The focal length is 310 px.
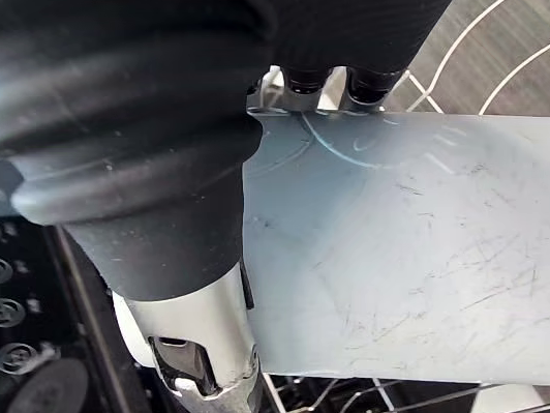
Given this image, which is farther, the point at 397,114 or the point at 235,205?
the point at 397,114

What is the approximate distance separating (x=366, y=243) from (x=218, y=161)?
4.9 centimetres

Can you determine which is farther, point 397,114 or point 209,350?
point 397,114

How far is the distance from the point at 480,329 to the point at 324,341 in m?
0.043

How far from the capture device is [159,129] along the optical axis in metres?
0.049

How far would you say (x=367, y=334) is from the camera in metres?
0.084

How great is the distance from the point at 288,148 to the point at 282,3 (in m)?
0.040

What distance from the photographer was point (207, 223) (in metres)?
0.060

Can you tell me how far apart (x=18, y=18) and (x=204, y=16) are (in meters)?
0.023

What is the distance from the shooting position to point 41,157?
4.7cm

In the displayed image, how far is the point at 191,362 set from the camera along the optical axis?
2.65 inches

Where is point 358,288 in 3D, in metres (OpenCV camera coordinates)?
(0.022, 0.022, 0.084)

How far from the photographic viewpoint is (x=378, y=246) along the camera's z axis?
8.5 cm

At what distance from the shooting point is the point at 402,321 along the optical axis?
0.085 m

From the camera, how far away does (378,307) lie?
84mm

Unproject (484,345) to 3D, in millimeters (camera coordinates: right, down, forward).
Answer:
(58, 39, 87)

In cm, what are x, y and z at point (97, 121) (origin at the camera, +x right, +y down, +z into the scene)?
(-2.6, -1.2, 4.5)

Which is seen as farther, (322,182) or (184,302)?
(322,182)

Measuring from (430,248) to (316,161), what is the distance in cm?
3.9

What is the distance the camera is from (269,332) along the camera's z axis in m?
0.082

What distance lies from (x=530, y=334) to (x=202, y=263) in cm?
9.3
